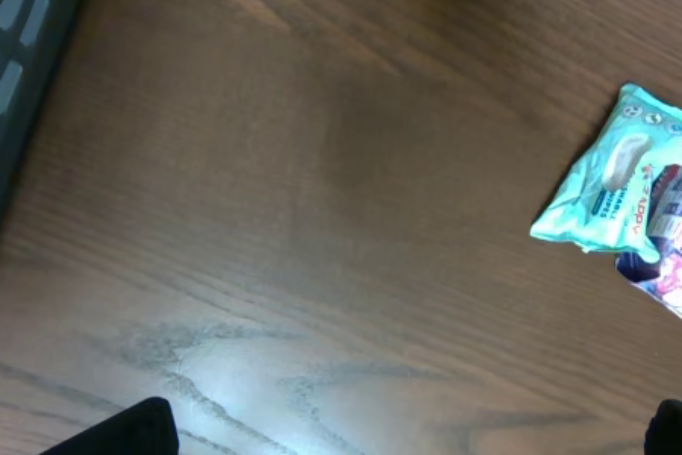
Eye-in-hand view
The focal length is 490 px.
Operator: Should the hand be moved left or right to match up with the teal packet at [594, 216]? Tell me briefly.
Robot: Hmm, right.
Operator: How far to go forward till I'm level with the teal packet? Give it in cm. Tell me briefly.
Robot: About 22.3 centimetres, forward only.
